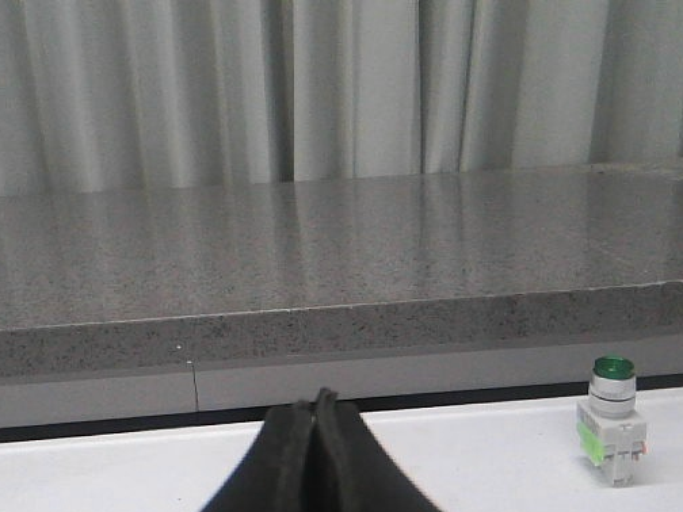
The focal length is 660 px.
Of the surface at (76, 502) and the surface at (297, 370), the surface at (297, 370) is higher.
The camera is 27.2 cm above the table.
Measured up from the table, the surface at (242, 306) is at 9.6 cm.
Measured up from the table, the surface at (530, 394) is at 0.0 cm.
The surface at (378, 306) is 9.3 cm above the table.
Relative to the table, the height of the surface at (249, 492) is 22.0 cm.
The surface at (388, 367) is 3.7 cm above the table.
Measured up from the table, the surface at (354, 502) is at 22.0 cm.
